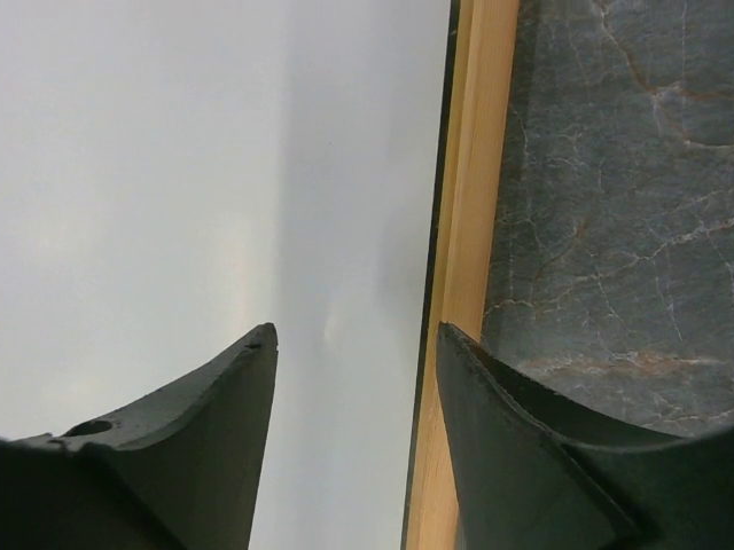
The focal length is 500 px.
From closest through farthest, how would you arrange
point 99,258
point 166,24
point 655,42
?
point 655,42 < point 166,24 < point 99,258

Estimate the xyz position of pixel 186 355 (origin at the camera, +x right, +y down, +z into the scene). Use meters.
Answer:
(-0.084, 0.038, 0.228)

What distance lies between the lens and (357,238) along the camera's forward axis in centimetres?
20.7

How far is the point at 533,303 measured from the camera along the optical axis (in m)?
0.200

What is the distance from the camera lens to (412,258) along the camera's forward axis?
0.671ft

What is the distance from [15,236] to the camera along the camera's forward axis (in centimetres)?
23.1

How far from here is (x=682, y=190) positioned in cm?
18.4

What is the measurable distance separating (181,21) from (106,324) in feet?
0.460

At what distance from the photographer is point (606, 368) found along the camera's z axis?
0.199 m

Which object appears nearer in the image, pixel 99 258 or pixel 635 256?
pixel 635 256

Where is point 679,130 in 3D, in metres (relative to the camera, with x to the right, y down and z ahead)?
(0.114, -0.053, 0.181)

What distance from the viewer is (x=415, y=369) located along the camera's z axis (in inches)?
8.33

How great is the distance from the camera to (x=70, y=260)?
0.229 meters

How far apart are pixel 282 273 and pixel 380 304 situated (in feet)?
0.145

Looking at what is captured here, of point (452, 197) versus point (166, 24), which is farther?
point (166, 24)

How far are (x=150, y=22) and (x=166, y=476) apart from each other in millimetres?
202

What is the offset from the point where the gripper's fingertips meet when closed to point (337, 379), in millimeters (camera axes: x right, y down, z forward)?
(-9, 29, 69)

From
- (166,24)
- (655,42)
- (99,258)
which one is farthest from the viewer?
(99,258)

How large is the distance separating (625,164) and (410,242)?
8.6 cm

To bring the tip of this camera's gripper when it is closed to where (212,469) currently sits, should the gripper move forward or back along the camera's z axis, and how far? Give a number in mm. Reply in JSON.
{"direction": "back", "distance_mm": 64}

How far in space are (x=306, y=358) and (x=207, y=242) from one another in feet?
0.222

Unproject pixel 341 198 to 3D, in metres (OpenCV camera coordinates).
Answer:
(-0.011, -0.032, 0.205)

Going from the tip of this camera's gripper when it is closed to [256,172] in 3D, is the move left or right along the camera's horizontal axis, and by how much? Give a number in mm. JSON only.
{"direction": "left", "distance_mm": 43}

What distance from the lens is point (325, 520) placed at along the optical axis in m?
0.229

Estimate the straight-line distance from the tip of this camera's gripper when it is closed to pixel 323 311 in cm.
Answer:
6.7

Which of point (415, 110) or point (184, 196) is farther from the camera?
point (184, 196)

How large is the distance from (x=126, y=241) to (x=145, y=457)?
18.8 centimetres
